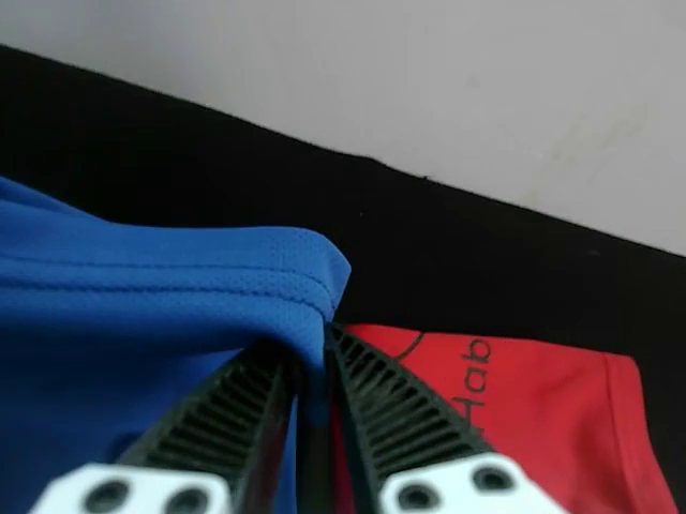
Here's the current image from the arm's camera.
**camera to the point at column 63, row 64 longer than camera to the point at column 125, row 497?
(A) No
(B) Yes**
(B)

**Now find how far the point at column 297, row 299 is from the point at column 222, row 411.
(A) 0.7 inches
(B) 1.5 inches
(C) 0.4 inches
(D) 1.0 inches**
(B)

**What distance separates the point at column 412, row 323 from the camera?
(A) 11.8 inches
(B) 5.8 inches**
(A)

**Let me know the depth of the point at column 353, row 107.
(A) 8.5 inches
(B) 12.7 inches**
(B)

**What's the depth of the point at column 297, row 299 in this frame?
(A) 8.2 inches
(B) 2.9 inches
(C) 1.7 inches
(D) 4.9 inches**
(D)

